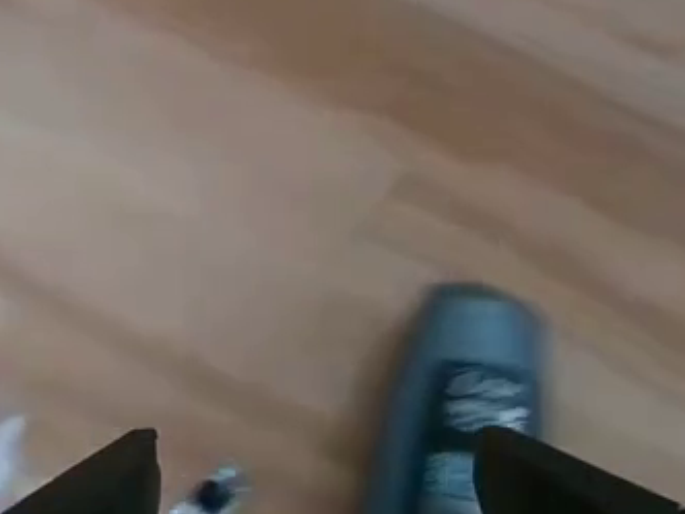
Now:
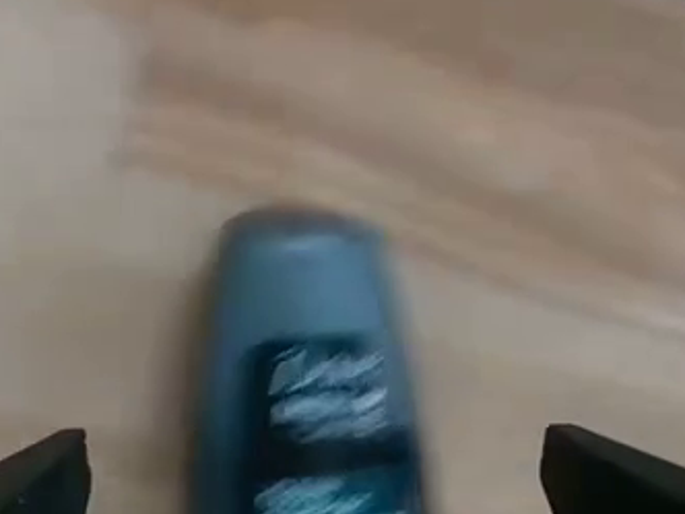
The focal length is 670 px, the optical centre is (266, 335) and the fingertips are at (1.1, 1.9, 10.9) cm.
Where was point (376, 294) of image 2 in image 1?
[530, 347]
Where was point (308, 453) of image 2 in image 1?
[468, 437]
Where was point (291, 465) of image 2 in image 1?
[456, 442]
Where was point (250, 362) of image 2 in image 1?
[437, 371]
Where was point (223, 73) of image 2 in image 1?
[450, 191]
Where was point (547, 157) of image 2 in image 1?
[671, 281]
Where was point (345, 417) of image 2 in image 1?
[497, 420]
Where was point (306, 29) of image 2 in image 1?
[511, 172]
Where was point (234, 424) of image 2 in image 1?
[420, 408]
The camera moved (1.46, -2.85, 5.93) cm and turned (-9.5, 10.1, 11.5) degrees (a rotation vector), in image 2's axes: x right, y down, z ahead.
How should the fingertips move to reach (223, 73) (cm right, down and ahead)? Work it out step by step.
Match in image 1: (450, 191)
Lens distortion: small
Corrected for the turn = (450, 191) rotated by (9.5, -10.1, -11.5) degrees = (291, 52)
Disparity in x = 291 - 223 = 68 px
Pixels from centre = 291 - 266 = 25 px
Depth = (focal length × move right - pixels from centre × move ahead) / disparity = (670 × 1.46 - 25 × 5.93) / 68 = (978.2 - 148.25) / 68 = 829.95 / 68 = 12.2 cm
Right of the camera = (x - centre x) × depth / focal length = (223 - 266) × 12.2 / 670 = -0.8 cm
Down from the camera = (y - centre y) × depth / focal length = (73 - 335) × 12.2 / 670 = -4.8 cm
From the fingertips = (right, down, depth) - fingertips = (-0.8, -4.8, 12.2) - (1.1, 1.9, 10.9) = (-1.9, -6.7, 1.3) cm
Would the fingertips close on that exact spot? no
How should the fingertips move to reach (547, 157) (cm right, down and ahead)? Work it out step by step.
Match in image 1: (671, 281)
Lens distortion: small
Corrected for the turn = (671, 281) rotated by (9.5, -10.1, -11.5) degrees = (507, 111)
Disparity in y = 111 - 157 = -46 px
Pixels from centre = 111 - 335 = -224 px
Depth = (focal length × move down - pixels from centre × move ahead) / disparity = (670 × (-2.85) - (-224) × 5.93) / (-46) = (-1909.5 - (-1328.32)) / (-46) = -581.18 / (-46) = 12.6 cm
Right of the camera = (x - centre x) × depth / focal length = (547 - 266) × 12.6 / 670 = 5.3 cm
Down from the camera = (y - centre y) × depth / focal length = (157 - 335) × 12.6 / 670 = -3.3 cm
From the fingertips = (right, down, depth) - fingertips = (5.3, -3.3, 12.6) - (1.1, 1.9, 10.9) = (4.2, -5.2, 1.7) cm
Would the fingertips close on that exact spot? no
